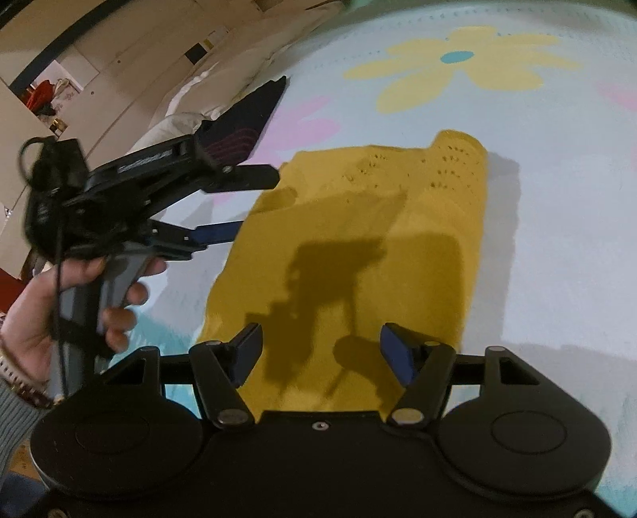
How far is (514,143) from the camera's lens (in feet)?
0.640

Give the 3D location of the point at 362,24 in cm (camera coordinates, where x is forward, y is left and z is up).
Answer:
(52.4, -9.2, 55.2)

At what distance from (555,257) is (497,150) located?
107mm

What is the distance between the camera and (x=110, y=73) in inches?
23.19

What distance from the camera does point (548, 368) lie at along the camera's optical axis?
11.5 cm

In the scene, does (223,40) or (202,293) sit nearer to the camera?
(202,293)

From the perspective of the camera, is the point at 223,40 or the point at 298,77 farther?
the point at 223,40

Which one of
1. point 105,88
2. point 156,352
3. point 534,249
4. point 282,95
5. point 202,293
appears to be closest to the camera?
point 156,352

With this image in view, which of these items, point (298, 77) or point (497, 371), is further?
point (298, 77)

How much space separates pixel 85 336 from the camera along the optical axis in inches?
5.20

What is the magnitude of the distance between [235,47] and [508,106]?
0.856 m

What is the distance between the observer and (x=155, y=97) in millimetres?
720

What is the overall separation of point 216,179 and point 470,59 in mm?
351

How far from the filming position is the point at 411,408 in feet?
0.195

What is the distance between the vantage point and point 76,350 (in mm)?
126

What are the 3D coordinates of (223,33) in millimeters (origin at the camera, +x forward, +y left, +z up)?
(813, 363, 846)

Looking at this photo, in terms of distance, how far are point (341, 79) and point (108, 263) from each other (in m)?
0.418

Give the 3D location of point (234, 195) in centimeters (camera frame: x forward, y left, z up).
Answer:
(36.8, 11.4, 8.8)

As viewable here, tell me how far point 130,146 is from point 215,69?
334 mm

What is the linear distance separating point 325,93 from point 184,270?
0.326 m

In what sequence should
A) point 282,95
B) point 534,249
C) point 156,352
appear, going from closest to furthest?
point 156,352 → point 534,249 → point 282,95

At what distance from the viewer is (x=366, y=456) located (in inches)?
1.82

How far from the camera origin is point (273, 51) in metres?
0.653
